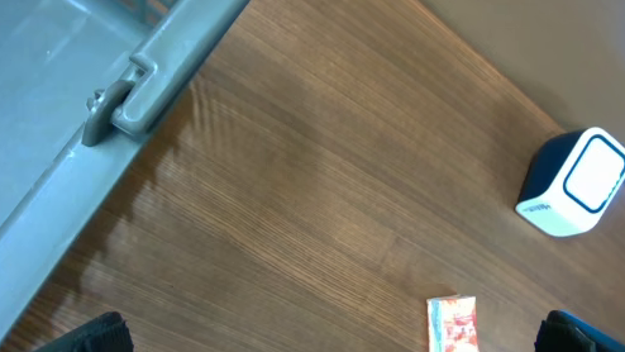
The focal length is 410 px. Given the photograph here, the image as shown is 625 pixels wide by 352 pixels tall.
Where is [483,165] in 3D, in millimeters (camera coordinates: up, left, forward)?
(14, -222, 520)

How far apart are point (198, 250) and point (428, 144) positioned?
0.29 metres

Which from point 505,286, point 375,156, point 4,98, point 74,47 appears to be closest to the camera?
point 4,98

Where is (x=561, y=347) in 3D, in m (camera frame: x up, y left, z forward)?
(-0.036, -0.052, 0.081)

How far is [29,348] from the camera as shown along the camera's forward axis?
0.33m

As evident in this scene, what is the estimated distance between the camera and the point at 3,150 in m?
0.34

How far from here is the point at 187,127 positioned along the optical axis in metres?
0.41

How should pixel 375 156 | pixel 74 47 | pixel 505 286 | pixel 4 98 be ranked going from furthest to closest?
pixel 505 286 > pixel 375 156 > pixel 74 47 > pixel 4 98

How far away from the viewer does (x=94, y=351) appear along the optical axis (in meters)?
0.08

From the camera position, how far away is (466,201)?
50.1cm

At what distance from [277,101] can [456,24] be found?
0.893ft

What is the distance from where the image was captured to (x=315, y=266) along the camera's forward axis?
16.66 inches

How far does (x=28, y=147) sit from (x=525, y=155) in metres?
0.56

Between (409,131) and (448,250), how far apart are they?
0.492 feet

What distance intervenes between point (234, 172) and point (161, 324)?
0.15m

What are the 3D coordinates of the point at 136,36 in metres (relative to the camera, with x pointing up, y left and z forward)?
(0.129, 0.163, 0.392)

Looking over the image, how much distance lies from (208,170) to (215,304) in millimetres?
127

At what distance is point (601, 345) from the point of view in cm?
7.0

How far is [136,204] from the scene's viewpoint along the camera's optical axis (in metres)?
0.38

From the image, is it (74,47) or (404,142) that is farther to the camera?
(404,142)

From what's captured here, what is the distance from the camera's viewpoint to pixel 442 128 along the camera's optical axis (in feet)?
1.66

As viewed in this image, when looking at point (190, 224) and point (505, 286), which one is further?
point (505, 286)

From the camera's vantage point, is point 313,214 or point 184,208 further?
point 313,214
